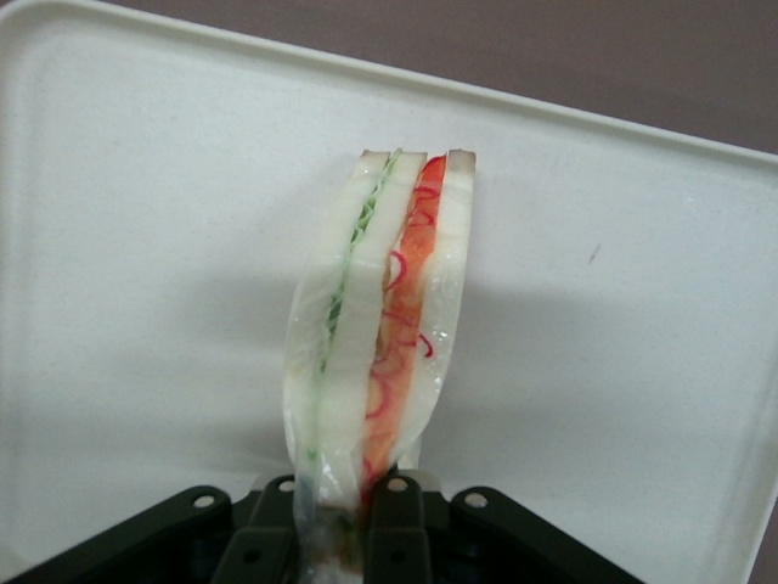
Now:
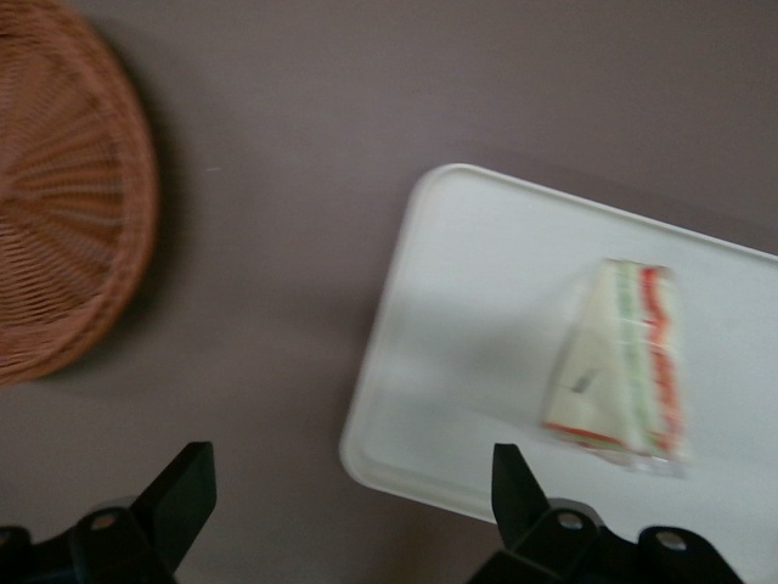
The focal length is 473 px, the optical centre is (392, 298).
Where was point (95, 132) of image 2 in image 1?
out of view
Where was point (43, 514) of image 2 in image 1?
out of view
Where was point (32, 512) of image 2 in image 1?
out of view
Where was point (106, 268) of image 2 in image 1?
out of view
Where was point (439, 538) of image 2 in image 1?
out of view
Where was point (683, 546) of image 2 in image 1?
on the gripper
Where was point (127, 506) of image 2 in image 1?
on the gripper
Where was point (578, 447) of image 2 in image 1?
hidden
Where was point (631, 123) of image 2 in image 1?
out of view
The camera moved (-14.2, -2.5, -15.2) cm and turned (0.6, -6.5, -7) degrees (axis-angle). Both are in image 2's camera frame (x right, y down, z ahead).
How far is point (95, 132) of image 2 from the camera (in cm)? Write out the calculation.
Same point in image 1: out of view, so can't triangulate
Depth ≈ 34.8 cm
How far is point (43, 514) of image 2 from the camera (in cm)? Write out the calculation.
Same point in image 1: out of view, so can't triangulate
Depth ≈ 41.7 cm
